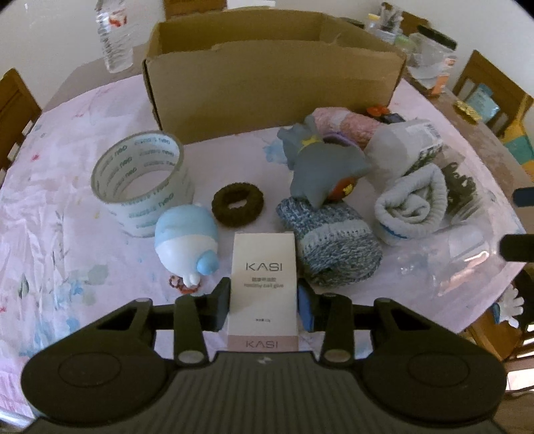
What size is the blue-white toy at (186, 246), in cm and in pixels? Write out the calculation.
True size ≈ 5.4 cm
Edge pixels: (185, 204), (187, 286)
Apparent size = √((187 - 185)² + (286 - 204)²) = 82 px
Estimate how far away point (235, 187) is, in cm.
20.4
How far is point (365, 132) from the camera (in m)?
0.21
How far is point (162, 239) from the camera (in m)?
0.15
